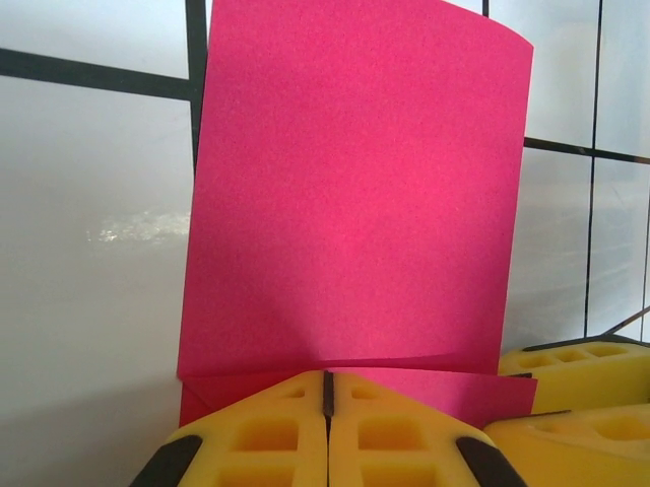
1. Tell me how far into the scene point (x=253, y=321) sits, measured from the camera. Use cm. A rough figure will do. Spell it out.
nine centimetres
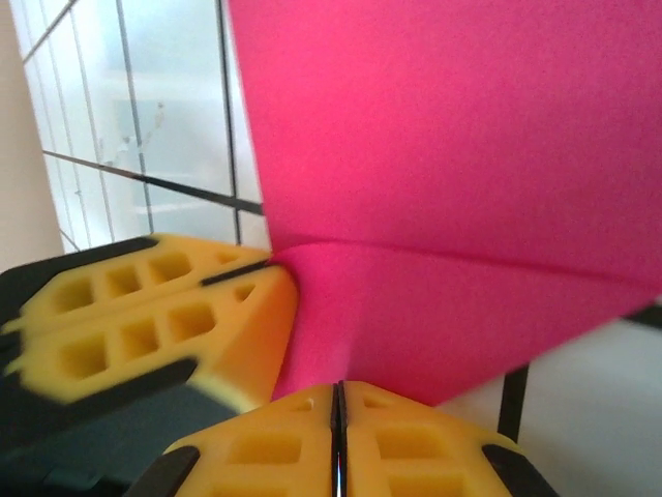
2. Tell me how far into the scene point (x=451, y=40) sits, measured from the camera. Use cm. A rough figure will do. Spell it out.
seven centimetres
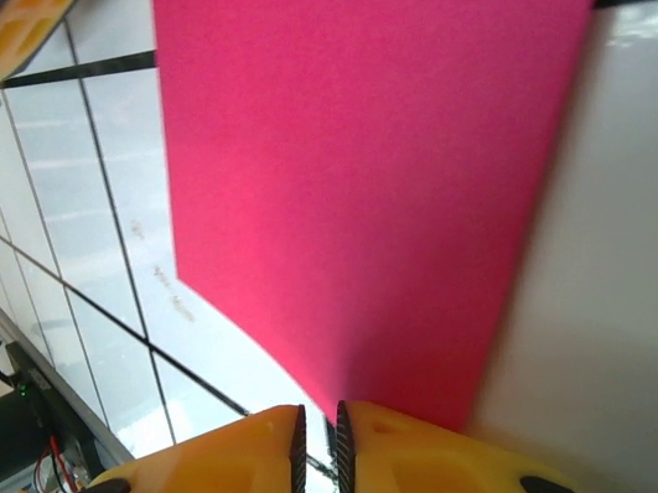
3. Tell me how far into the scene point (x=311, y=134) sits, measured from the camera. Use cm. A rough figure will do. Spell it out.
nine centimetres
